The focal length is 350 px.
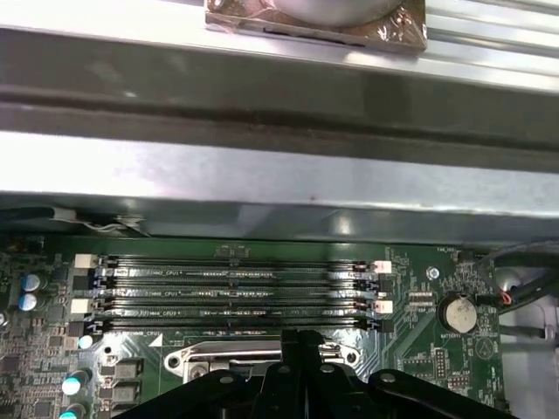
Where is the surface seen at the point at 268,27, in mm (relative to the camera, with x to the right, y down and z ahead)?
(-6, -126, 233)

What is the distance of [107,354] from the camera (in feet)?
0.554

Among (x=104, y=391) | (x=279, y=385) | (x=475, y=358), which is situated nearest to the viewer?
(x=279, y=385)

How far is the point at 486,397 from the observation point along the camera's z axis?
200 mm

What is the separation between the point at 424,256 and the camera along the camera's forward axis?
206 mm

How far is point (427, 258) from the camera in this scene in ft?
0.678

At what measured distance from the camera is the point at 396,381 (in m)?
0.105

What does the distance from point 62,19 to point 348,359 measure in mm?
268

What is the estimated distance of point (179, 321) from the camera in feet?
0.579

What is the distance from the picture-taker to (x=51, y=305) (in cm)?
16.8

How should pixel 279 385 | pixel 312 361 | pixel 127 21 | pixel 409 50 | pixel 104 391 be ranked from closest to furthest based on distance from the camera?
pixel 279 385, pixel 312 361, pixel 104 391, pixel 127 21, pixel 409 50

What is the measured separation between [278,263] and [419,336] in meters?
0.093

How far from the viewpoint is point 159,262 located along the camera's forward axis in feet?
0.586

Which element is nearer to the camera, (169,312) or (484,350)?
(169,312)

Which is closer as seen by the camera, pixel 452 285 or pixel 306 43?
pixel 452 285

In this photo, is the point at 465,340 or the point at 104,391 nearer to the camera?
the point at 104,391

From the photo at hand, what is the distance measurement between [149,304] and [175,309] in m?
0.013

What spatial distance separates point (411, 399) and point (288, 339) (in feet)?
0.176

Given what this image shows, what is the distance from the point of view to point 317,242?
0.628 feet

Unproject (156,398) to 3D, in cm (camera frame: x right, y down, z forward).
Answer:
(-3.2, 4.9, 9.0)

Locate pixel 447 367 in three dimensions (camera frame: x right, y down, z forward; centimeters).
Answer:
(9.8, 8.9, 19.8)

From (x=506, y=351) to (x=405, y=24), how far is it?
23.4 cm

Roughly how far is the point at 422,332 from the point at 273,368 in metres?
0.126
